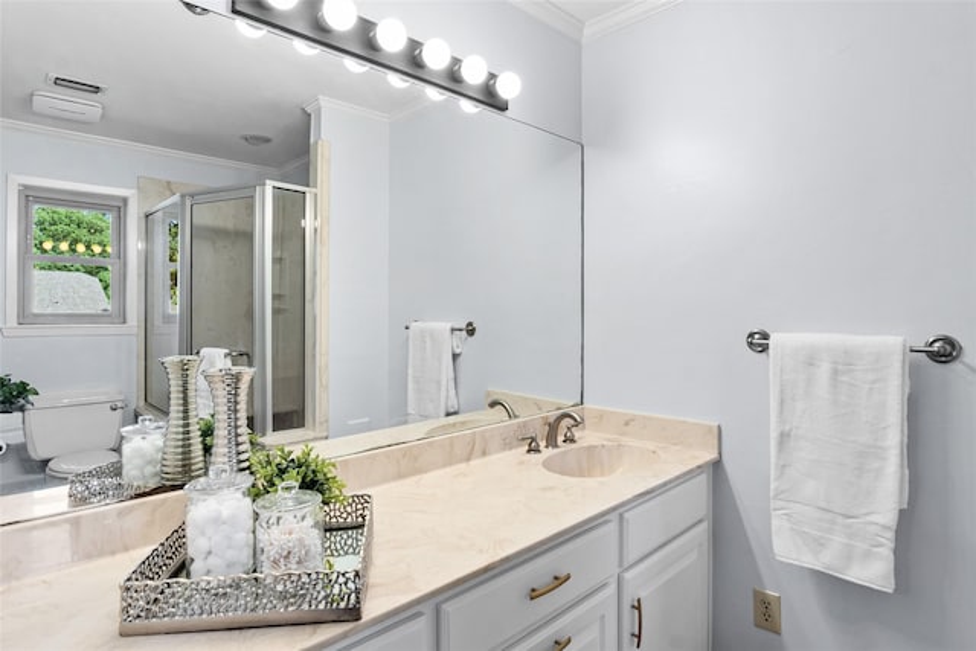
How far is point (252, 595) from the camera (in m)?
0.82
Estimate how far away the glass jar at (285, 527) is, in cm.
90.9
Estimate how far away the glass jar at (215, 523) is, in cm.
89.7
